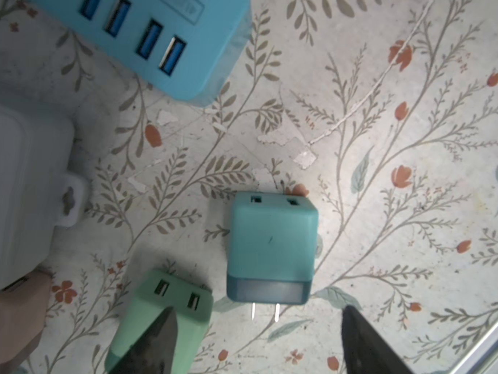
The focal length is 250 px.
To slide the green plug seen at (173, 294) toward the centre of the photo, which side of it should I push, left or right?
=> left
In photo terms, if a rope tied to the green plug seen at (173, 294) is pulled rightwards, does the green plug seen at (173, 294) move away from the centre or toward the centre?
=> toward the centre
